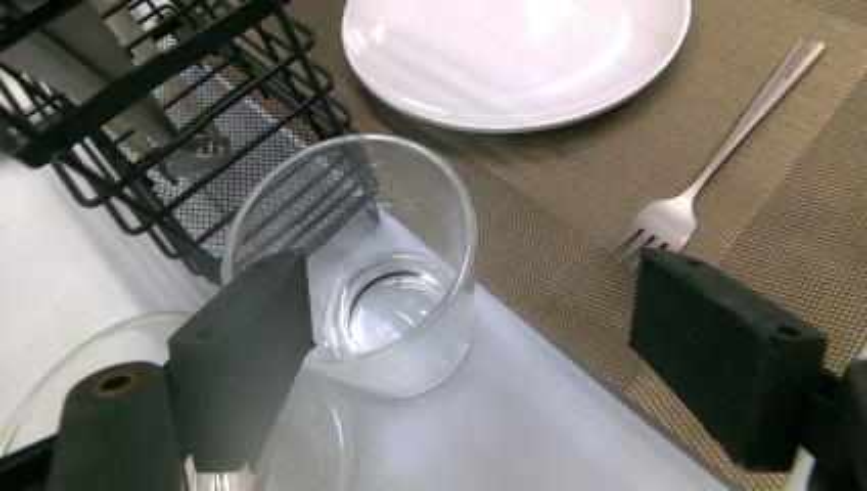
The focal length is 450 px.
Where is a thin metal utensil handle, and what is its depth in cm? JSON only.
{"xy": [804, 54], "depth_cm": 23.8}
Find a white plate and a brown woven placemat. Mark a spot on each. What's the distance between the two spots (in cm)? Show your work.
White plate: pixel (483, 66), depth: about 25.9 cm
Brown woven placemat: pixel (565, 181), depth: about 22.2 cm
Gap in the image plane: about 8.1 cm
Depth gap = 25.9 - 22.2 = 3.7 cm
Total distance = sqrt(gap in the image plane^2 + depth gap^2) = sqrt(8.1^2 + 3.7^2) = 8.9 cm
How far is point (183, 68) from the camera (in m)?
0.109
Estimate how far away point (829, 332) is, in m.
0.174
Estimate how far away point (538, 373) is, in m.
0.182
